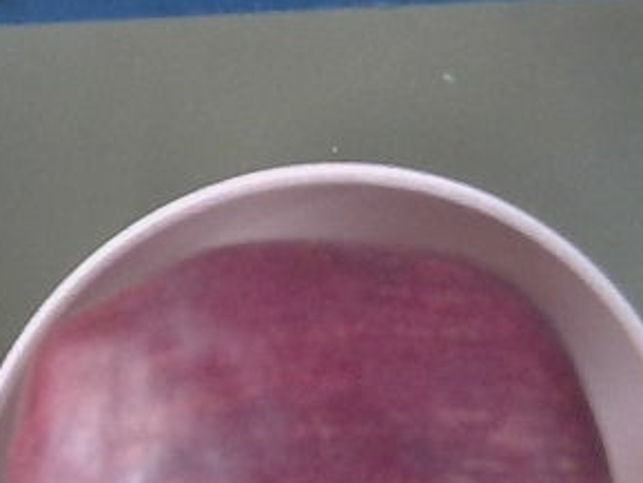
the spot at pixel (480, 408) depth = 112 millimetres
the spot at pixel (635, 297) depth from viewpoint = 230 millimetres
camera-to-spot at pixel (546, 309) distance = 211 millimetres
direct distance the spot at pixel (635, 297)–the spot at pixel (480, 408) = 129 millimetres
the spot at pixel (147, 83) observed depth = 213 millimetres
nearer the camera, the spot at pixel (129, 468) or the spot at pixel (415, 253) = the spot at pixel (129, 468)
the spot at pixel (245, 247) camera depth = 128 millimetres
